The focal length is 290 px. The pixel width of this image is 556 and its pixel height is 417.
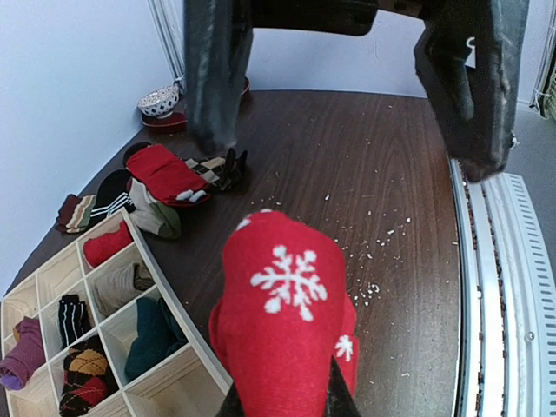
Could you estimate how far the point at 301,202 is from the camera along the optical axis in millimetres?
407

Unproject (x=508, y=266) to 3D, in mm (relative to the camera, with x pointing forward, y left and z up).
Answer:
(283, -272, -60)

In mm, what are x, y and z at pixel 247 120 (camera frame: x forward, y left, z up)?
(599, 83, 207)

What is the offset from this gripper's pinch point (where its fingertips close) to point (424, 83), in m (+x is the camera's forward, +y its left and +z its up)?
(0.000, -0.051, 0.102)

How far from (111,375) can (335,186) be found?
1.224 ft

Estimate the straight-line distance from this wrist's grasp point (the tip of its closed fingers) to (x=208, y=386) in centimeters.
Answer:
21.2

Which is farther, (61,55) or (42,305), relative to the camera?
(61,55)

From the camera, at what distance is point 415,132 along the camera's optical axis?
490 mm

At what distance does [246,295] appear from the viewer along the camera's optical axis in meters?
0.078

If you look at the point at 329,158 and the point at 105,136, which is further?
the point at 105,136

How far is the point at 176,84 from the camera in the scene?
0.688 meters

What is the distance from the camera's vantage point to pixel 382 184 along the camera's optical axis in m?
0.410

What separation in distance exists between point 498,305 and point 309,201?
0.917 feet

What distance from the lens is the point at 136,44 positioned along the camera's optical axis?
61.8 cm

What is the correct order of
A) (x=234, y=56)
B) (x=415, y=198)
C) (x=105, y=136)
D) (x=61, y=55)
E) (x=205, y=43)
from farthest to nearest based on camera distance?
(x=105, y=136) > (x=61, y=55) > (x=415, y=198) > (x=234, y=56) > (x=205, y=43)

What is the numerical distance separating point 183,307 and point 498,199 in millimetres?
453

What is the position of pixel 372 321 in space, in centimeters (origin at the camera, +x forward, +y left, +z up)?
(27.9, -8.9, -10.7)

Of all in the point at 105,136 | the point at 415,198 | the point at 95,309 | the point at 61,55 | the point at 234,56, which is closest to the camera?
the point at 234,56

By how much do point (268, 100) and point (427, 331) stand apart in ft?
1.928

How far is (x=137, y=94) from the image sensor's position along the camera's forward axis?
2.193 feet

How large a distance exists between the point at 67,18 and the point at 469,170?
2.454 feet

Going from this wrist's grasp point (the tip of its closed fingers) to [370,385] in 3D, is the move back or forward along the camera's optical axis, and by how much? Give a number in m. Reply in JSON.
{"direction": "forward", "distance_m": 0.141}

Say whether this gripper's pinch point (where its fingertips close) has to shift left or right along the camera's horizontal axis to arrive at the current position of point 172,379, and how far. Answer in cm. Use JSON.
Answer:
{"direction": "left", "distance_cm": 11.5}

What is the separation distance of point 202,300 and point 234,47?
0.296 m

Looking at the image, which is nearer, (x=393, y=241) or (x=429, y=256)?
(x=429, y=256)

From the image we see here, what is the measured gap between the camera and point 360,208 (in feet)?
1.262

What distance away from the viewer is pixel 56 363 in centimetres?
22.9
